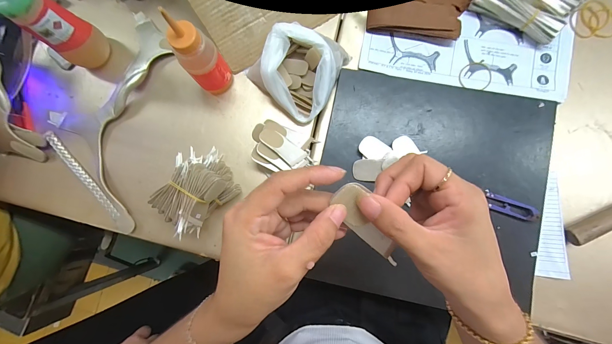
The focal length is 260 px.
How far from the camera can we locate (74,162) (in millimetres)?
406

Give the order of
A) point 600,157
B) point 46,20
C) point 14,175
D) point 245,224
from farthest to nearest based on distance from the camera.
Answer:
point 14,175
point 600,157
point 46,20
point 245,224

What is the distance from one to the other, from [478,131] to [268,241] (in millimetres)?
345

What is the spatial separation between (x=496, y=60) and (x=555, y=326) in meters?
0.38

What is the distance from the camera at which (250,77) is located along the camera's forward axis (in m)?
0.40

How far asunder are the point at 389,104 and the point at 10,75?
23.61 inches

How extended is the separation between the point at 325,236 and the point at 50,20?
442mm

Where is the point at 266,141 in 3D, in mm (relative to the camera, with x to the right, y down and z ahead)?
(-55, -42, 365)

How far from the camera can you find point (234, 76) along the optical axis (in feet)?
1.33

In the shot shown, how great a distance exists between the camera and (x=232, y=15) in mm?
381

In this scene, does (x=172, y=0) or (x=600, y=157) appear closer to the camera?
(x=600, y=157)

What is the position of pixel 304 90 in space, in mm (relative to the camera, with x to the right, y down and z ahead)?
(-2, -121, 390)

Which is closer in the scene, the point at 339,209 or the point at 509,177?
the point at 339,209

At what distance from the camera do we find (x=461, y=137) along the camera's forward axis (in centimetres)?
36.3

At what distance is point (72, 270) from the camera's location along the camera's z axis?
0.70 metres

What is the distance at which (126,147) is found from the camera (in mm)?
410

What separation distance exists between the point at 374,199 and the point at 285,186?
6.1 cm

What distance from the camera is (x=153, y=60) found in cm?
40.7

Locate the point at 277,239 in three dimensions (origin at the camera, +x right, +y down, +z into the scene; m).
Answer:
(-0.019, 0.046, 0.177)

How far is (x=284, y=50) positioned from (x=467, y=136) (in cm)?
28.1

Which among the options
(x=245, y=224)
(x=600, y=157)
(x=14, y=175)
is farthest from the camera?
(x=14, y=175)

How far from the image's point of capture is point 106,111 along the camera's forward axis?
404mm

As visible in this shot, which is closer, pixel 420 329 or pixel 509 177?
pixel 509 177
